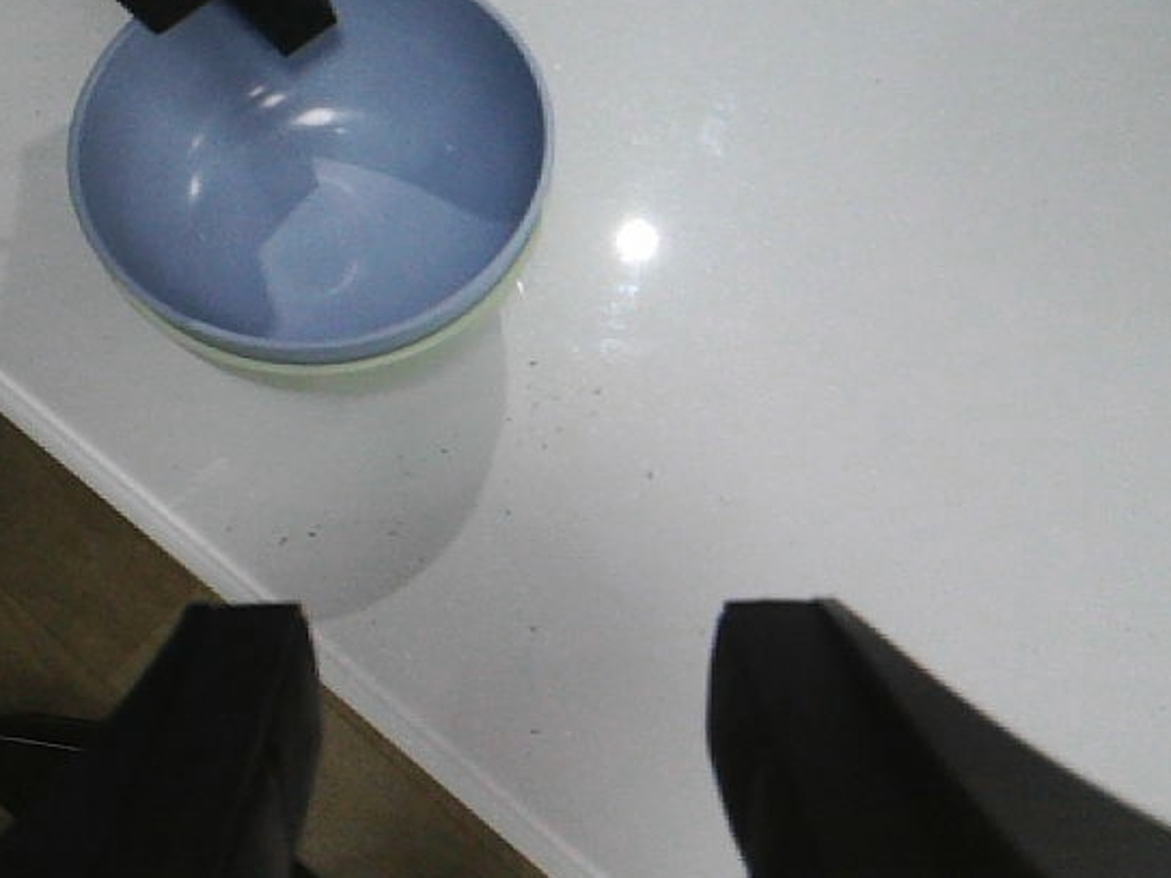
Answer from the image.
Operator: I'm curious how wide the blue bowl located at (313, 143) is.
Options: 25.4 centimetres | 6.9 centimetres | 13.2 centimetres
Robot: 13.2 centimetres
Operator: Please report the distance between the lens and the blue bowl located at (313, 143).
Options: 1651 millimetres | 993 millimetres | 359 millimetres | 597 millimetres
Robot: 359 millimetres
